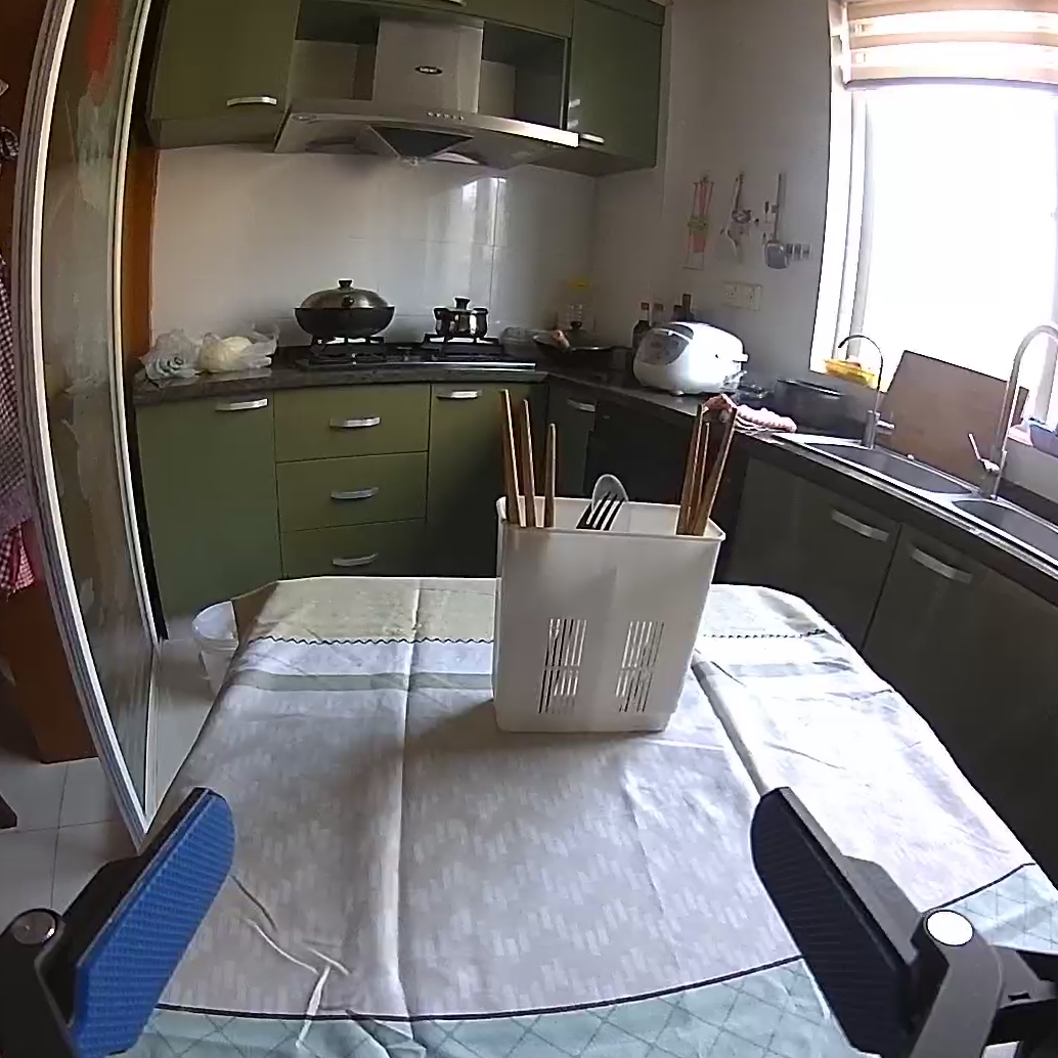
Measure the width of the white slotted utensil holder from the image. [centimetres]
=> ~13.7 cm.
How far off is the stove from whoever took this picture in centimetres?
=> ~194.4 cm.
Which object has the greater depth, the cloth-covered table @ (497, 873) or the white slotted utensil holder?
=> The white slotted utensil holder.
